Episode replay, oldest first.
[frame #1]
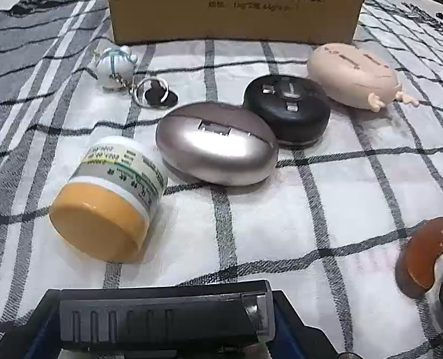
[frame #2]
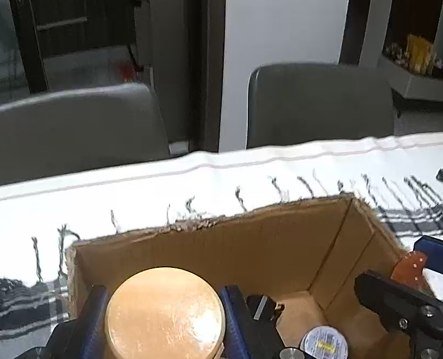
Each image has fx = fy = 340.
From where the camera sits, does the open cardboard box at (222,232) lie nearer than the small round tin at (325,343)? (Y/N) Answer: Y.
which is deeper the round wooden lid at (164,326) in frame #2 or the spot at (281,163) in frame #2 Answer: The spot at (281,163) in frame #2.
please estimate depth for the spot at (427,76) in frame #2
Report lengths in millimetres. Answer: 2235 millimetres.
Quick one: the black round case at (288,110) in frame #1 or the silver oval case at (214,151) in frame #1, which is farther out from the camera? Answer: The black round case.
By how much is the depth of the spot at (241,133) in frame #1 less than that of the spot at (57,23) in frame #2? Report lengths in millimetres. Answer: 2378 millimetres.
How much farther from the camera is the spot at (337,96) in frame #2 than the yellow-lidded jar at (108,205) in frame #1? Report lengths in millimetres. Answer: 526 millimetres.
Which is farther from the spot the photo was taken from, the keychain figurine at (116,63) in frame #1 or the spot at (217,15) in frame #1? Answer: The spot at (217,15) in frame #1.
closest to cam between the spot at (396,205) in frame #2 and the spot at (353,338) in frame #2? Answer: The spot at (353,338) in frame #2.
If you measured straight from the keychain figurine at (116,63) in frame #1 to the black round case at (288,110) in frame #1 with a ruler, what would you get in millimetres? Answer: 115 millimetres.
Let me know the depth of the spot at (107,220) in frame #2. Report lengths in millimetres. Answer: 420 millimetres.
